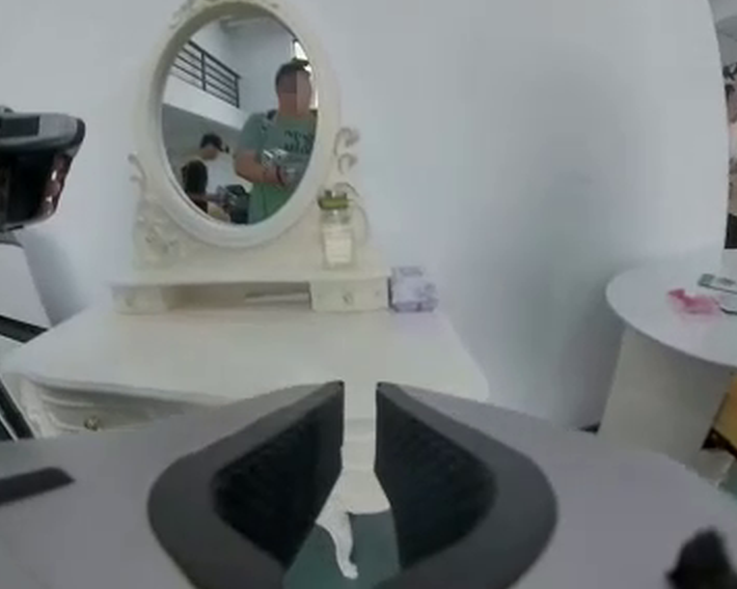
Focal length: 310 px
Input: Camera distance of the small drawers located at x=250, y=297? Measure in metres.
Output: Close to 0.785 m.
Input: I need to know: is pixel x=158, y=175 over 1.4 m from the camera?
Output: No
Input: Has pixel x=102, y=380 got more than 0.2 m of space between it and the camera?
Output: Yes
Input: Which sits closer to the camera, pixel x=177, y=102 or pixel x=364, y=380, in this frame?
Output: pixel x=364, y=380
